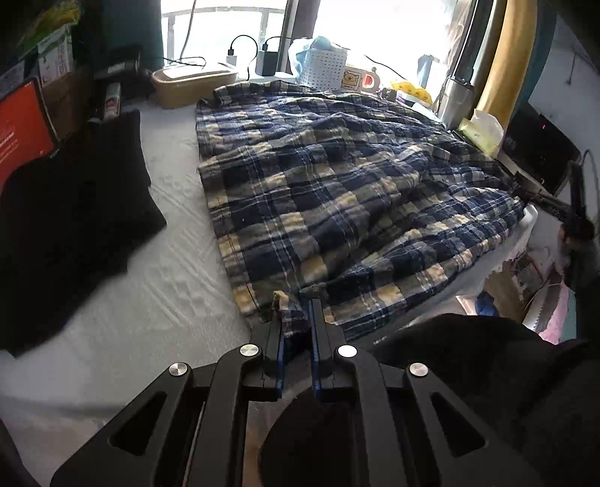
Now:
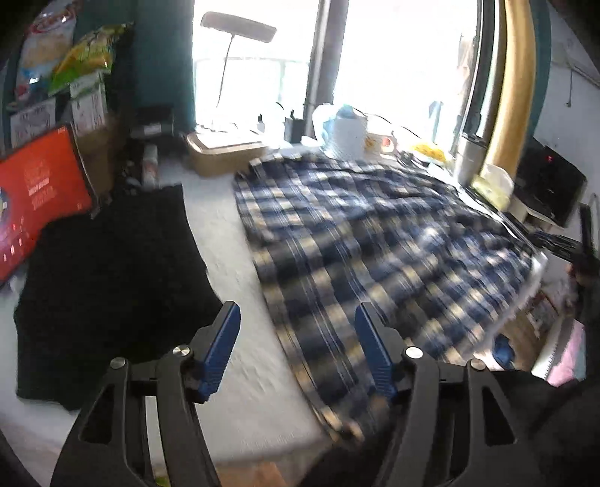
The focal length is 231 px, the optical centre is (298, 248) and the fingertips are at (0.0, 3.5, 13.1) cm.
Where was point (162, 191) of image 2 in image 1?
[119, 120]
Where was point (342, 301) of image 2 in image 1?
[302, 207]
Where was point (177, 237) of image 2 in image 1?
[123, 153]
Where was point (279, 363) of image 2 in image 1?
[217, 279]
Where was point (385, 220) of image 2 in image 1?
[356, 133]
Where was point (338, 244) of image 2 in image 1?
[298, 148]
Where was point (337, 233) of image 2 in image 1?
[298, 139]
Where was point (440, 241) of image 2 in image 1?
[423, 158]
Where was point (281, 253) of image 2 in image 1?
[230, 160]
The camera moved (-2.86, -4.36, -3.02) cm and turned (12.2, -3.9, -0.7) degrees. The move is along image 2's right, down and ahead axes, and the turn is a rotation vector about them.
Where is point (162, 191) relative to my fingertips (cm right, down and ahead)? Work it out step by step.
Same point in image 1: (119, 120)
Lens distortion: too large to triangulate
Depth ≈ 27.8 cm
Right of the camera ≈ -19.1 cm
Down from the camera ≈ -8.0 cm
Offset = (right, down, depth) - fingertips = (-19.1, -8.0, 27.8) - (0.0, 3.5, 13.1) = (-19.1, -11.5, 14.7) cm
Between the fingers? no
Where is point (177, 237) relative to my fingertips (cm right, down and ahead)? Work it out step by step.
Same point in image 1: (123, 153)
Lens distortion: too large to triangulate
Depth ≈ 23.3 cm
Right of the camera ≈ -13.5 cm
Down from the camera ≈ -1.2 cm
Offset = (right, down, depth) - fingertips = (-13.5, -1.2, 23.3) - (0.0, 3.5, 13.1) = (-13.5, -4.7, 10.2) cm
Between the fingers? no
